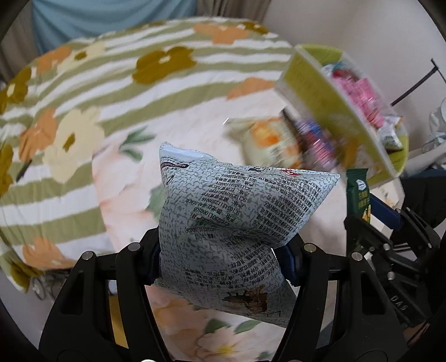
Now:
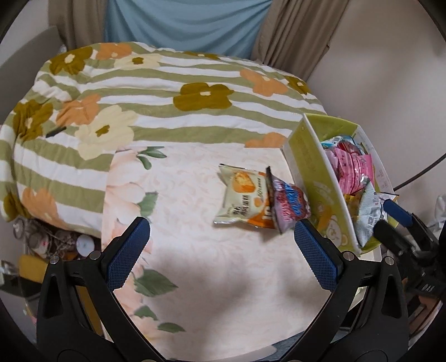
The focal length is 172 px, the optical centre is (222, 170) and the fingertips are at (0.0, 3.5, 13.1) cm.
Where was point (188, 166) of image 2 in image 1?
[188, 137]
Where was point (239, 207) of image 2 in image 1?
[274, 163]
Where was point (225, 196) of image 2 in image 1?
[247, 157]
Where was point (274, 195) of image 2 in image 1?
[302, 138]
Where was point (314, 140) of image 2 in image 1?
[318, 71]
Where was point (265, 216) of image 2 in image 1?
[300, 164]
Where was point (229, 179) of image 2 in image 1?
[244, 136]
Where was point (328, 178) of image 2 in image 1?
[346, 107]
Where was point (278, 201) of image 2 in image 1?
[311, 143]
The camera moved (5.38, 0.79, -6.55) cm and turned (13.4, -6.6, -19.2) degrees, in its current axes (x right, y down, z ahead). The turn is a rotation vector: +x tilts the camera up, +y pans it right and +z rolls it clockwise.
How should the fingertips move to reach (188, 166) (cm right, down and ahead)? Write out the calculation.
In image 1: (188, 137)
Lens distortion: small
Without the rotation = (188, 137) rotated by (-13.4, 6.6, 19.2) degrees = (214, 171)
Disparity in x = 214 - 188 = 26 px
Pixels from centre = 214 - 222 = -8 px
Depth = (focal length × move right - pixels from centre × move ahead) / disparity = (172 × 5.38 - (-8) × (-6.55)) / 26 = (925.36 - 52.4) / 26 = 872.96 / 26 = 33.6 cm
Right of the camera ≈ -6.7 cm
Down from the camera ≈ -0.6 cm
Offset = (right, down, depth) - fingertips = (-6.7, -0.6, 33.6) - (0.0, 3.5, 13.1) = (-6.7, -4.1, 20.5) cm
Between the fingers? no
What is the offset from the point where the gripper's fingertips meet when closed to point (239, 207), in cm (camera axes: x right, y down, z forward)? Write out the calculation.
In image 1: (274, 163)
Lens distortion: small
Without the rotation = (274, 163) rotated by (-13.4, 6.6, 19.2) degrees = (291, 226)
Disparity in x = 291 - 239 = 52 px
Pixels from centre = 291 - 222 = 69 px
Depth = (focal length × move right - pixels from centre × move ahead) / disparity = (172 × 5.38 - 69 × (-6.55)) / 52 = (925.36 - (-451.95)) / 52 = 1377.31 / 52 = 26.5 cm
Right of the camera = (x - centre x) × depth / focal length = (239 - 222) × 26.5 / 172 = 2.6 cm
Down from the camera = (y - centre y) × depth / focal length = (207 - 170) × 26.5 / 172 = 5.7 cm
Offset = (right, down, depth) - fingertips = (2.6, 5.7, 26.5) - (0.0, 3.5, 13.1) = (2.6, 2.2, 13.4) cm
Between the fingers? no
